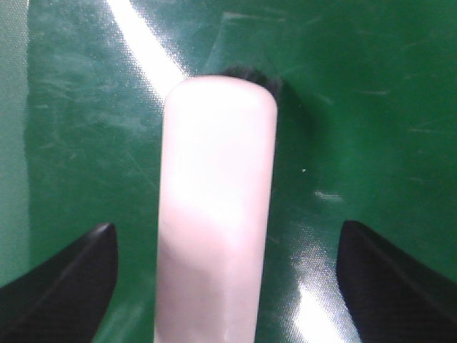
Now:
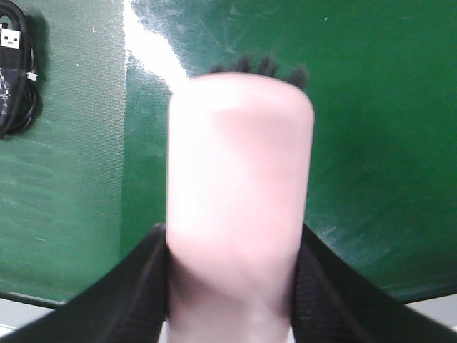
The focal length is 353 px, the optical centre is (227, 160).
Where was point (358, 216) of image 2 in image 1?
out of view
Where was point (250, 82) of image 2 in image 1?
moved
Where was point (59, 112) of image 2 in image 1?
out of view
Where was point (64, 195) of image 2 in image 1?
out of view
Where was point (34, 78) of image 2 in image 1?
out of view
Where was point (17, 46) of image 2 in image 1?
out of view
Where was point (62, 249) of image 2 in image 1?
out of view
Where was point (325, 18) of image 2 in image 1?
[304, 168]
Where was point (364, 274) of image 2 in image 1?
out of view
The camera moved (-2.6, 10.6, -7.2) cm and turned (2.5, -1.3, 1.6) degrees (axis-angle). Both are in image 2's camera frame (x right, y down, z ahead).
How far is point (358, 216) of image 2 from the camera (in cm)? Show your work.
Match in image 1: out of view, so can't triangulate
Depth by eye ≈ 26.3 cm
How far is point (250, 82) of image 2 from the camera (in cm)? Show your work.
Match in image 1: it moved, so can't triangulate
Depth by eye ≈ 9.3 cm
